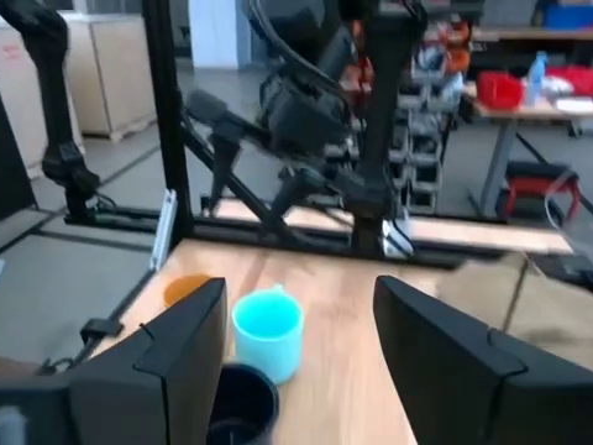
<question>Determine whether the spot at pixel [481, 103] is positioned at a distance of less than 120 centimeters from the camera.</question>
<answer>No</answer>
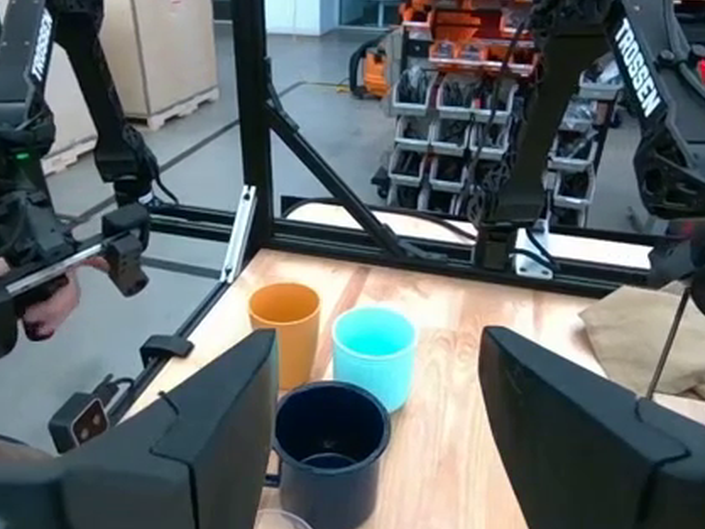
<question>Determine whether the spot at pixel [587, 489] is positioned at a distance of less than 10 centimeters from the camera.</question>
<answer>Yes</answer>
